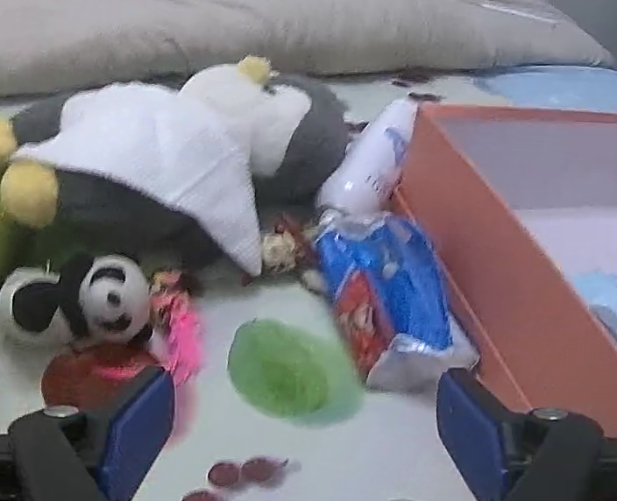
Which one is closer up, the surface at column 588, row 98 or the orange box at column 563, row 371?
The orange box at column 563, row 371.
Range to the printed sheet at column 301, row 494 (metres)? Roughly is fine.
0.37 metres.
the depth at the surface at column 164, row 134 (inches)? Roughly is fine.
19 inches.
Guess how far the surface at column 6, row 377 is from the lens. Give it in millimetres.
403 millimetres.
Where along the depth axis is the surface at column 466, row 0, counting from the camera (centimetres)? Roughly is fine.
117 centimetres.
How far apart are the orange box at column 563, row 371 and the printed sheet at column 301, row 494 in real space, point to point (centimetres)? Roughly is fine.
18 centimetres.
